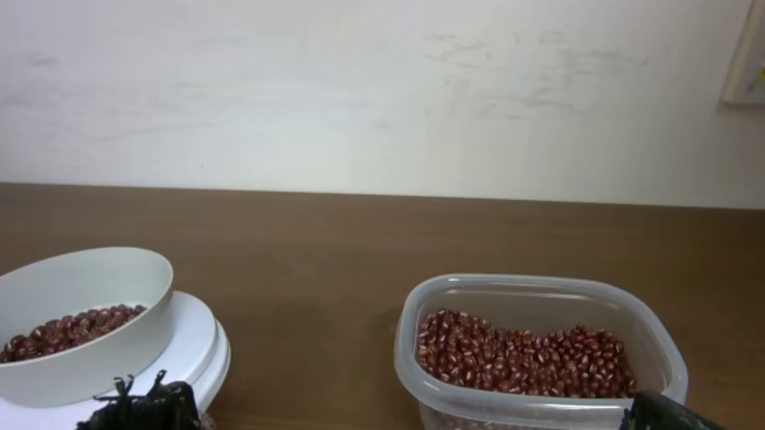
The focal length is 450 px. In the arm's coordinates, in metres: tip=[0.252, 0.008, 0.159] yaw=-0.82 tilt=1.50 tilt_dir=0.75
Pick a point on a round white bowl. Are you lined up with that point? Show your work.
Round white bowl: pixel (99, 278)
Going straight down, the gripper lands: below the picture
Offset right in the picture ≈ -0.233 m
Offset up in the picture ≈ 0.204 m
Picture right, in the arm's axes = (cos(yaw), sin(yaw)) = (cos(-0.82), sin(-0.82)) = (0.682, -0.731)
Picture up, in the arm's axes = (-sin(yaw), cos(yaw)) = (0.731, 0.682)
Move = offset right · picture right + offset up · picture up = -0.233 · (0.682, -0.731) + 0.204 · (0.731, 0.682) = (-0.010, 0.309) m
New position = tip + move = (0.252, 0.008) + (-0.010, 0.309) = (0.242, 0.317) m
Distance to move = √((-0.010)² + 0.309²) = 0.309 m
Lined up (within 0.02 m)? 0.309 ≥ 0.02, so no
